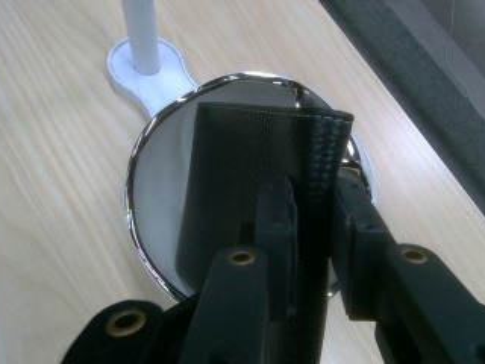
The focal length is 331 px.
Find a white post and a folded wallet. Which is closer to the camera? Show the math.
White post: pixel (140, 35), depth ≈ 23.1 cm
Folded wallet: pixel (233, 158), depth ≈ 13.5 cm
Compare the depths: 13.5 < 23.1
Answer: folded wallet
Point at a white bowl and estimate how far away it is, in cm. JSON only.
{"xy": [156, 172], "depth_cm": 17.8}
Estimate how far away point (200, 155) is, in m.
0.163
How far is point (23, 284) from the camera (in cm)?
20.0
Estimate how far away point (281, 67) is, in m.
0.317
